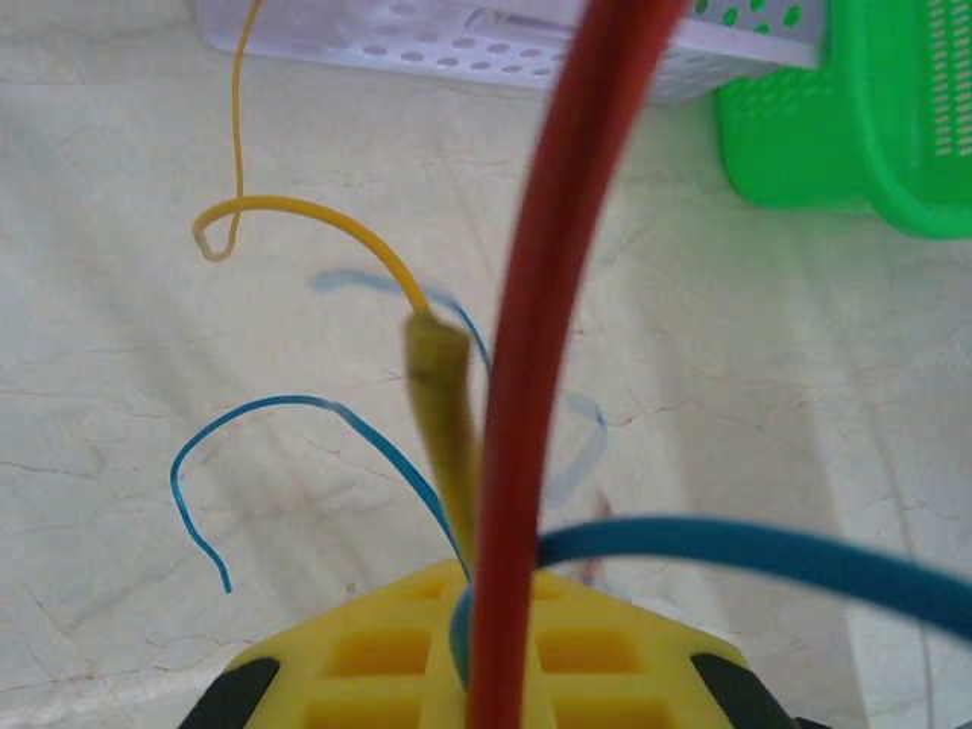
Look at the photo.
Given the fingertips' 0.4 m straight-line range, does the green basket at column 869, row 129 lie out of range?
No
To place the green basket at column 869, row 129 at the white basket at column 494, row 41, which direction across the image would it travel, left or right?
Left
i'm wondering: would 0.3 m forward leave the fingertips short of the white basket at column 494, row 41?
No
